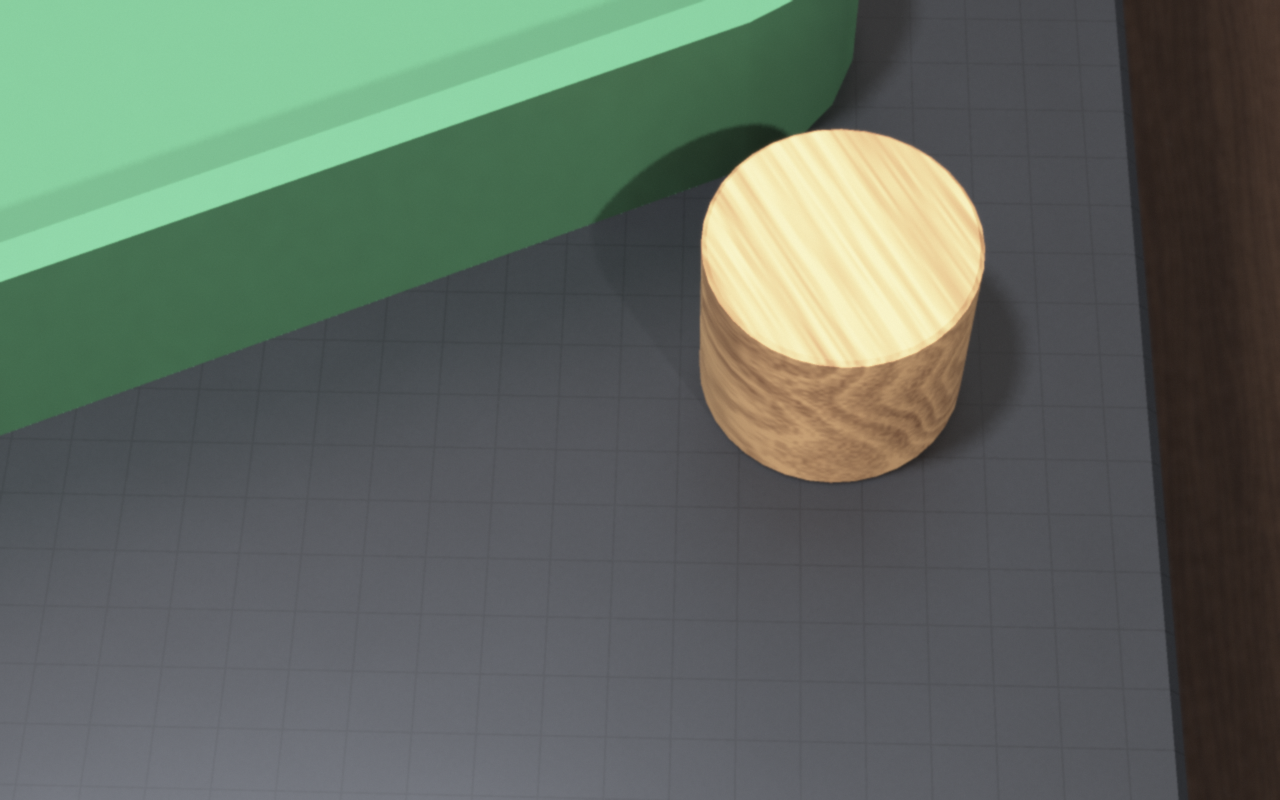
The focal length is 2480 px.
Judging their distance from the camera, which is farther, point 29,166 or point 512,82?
point 29,166

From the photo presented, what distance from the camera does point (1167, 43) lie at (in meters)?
1.314

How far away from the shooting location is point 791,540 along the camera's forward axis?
16.56 inches

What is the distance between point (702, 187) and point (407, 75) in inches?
2.37

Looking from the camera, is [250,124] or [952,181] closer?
[952,181]

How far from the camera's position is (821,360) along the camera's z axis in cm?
39.1

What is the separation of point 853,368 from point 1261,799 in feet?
2.554

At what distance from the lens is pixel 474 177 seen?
42.5 cm

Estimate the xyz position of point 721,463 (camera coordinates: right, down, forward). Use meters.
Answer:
(0.014, 0.011, 0.428)

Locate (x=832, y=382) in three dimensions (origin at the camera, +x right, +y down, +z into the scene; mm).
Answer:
(31, -3, 395)

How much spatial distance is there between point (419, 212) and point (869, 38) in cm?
10.0

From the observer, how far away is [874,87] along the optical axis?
1.532 feet

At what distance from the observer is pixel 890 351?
39.1cm

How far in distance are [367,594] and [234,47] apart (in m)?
0.117

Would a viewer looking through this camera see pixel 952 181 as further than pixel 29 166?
No

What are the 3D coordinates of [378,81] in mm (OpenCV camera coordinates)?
(-49, -60, 465)

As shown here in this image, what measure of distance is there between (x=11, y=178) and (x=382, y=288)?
7.4 centimetres

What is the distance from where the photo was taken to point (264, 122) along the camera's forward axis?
0.461 meters

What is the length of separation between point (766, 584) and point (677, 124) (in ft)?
0.274

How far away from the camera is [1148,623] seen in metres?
0.412

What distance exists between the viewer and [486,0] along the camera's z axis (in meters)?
0.474
